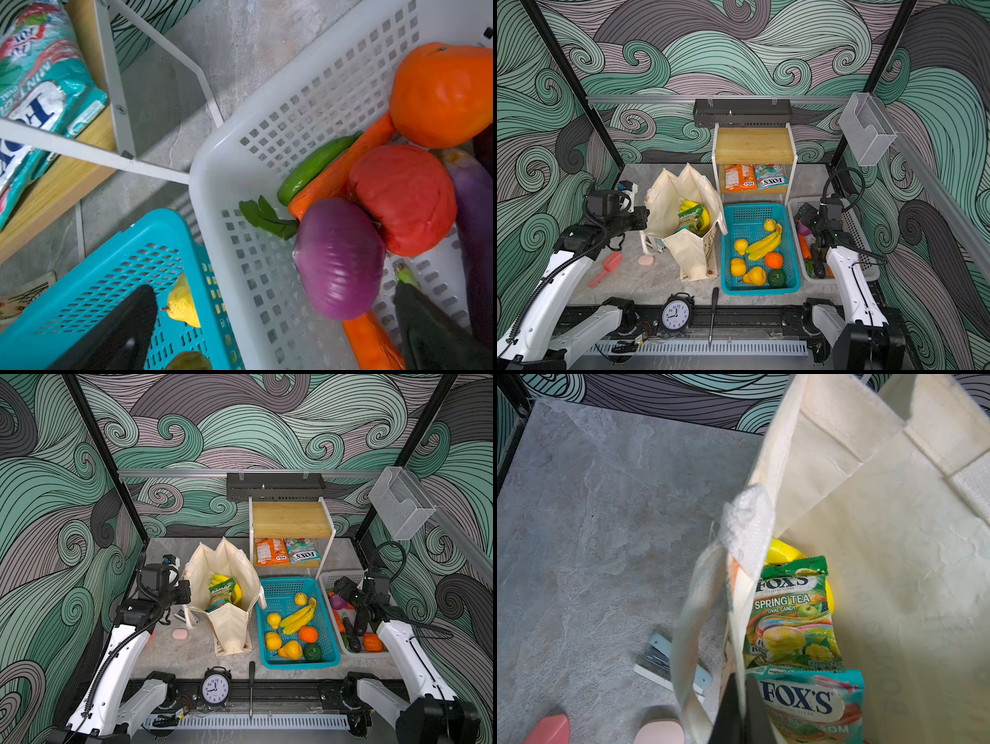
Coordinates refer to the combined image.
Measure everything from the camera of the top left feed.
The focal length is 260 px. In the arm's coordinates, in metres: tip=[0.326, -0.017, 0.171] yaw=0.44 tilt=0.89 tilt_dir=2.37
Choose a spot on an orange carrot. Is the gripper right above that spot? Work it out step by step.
Orange carrot: at (339, 168)
Going straight down, the gripper lands at: (315, 279)
Offset right in the picture ≈ 0.013 m
Offset up in the picture ≈ 0.079 m
Picture right, in the arm's axes = (cos(yaw), sin(yaw)) = (cos(0.44), sin(0.44)) = (0.905, 0.426)
Picture up, in the arm's axes = (-sin(yaw), cos(yaw)) = (-0.426, 0.905)
Move = offset right × picture right + offset up × picture up = 0.013 × (0.905, 0.426) + 0.079 × (-0.426, 0.905) = (-0.022, 0.077) m
New position = tip + move = (0.326, -0.017) + (-0.022, 0.077) = (0.304, 0.060) m
Distance to move = √((-0.022)² + 0.077²) = 0.080 m
Lined up (within 0.02 m)? 0.080 ≥ 0.02, so no
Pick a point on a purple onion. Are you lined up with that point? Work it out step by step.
Purple onion: at (339, 259)
Going straight down, the gripper lands at: (315, 279)
Offset right in the picture ≈ 0.015 m
Offset up in the picture ≈ 0.012 m
Picture right, in the arm's axes = (cos(yaw), sin(yaw)) = (cos(0.44), sin(0.44)) = (0.905, 0.426)
Picture up, in the arm's axes = (-sin(yaw), cos(yaw)) = (-0.426, 0.905)
Move = offset right × picture right + offset up × picture up = 0.015 × (0.905, 0.426) + 0.012 × (-0.426, 0.905) = (0.008, 0.017) m
New position = tip + move = (0.326, -0.017) + (0.008, 0.017) = (0.334, 0.000) m
Distance to move = √(0.008² + 0.017²) = 0.019 m
Lined up (within 0.02 m)? 0.019 < 0.02, so yes
